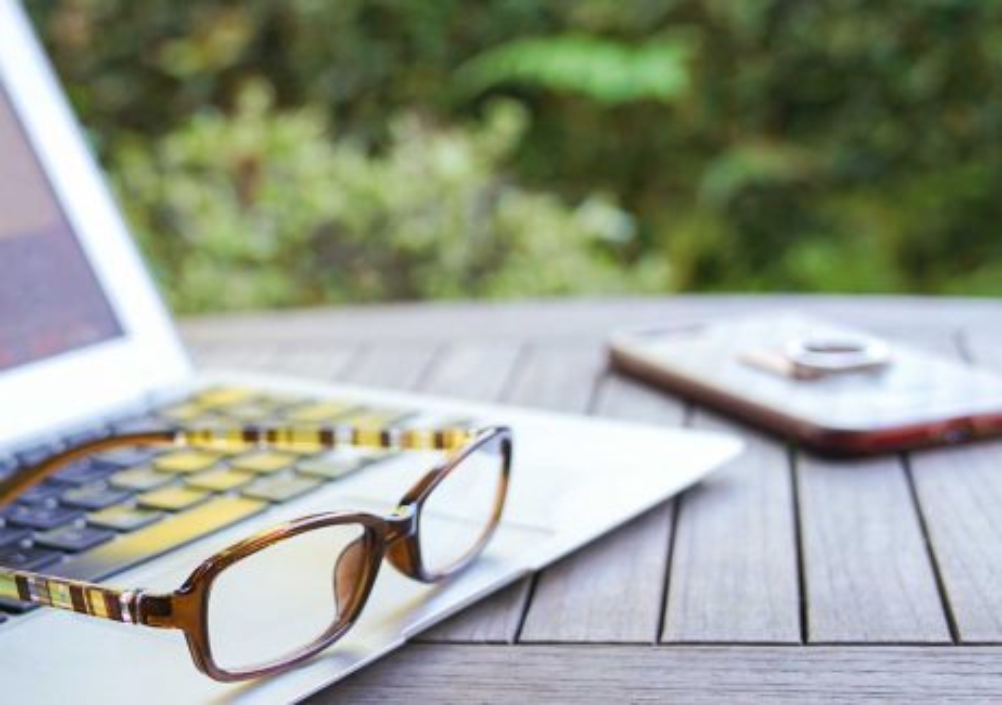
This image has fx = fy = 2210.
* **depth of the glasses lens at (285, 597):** 504 mm
